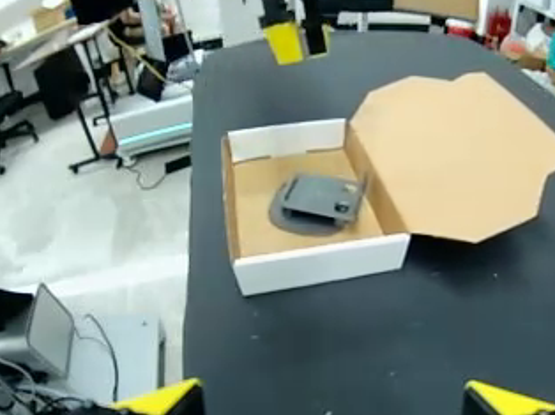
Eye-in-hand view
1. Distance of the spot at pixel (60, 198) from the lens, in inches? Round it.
roughly 71 in
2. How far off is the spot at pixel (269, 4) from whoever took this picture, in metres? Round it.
roughly 0.31 m
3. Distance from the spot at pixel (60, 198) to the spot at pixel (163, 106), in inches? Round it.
roughly 30 in
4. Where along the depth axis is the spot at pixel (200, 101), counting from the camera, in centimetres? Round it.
roughly 61 cm
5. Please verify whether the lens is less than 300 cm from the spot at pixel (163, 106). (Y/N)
Y
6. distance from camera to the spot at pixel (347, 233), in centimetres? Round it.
roughly 35 cm
